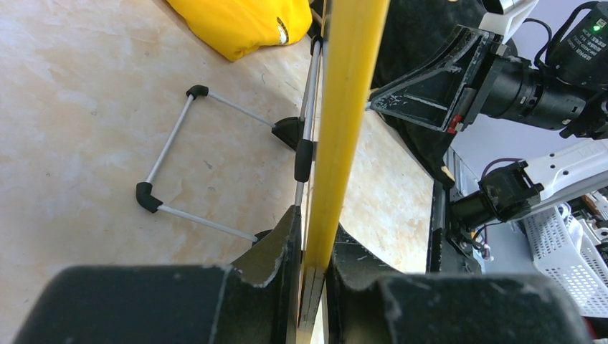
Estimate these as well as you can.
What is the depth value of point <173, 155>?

About 276 mm

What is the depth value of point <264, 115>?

About 392 mm

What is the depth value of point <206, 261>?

About 246 mm

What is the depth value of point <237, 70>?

About 403 mm

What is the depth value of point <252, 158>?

About 338 mm

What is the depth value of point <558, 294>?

About 33 mm

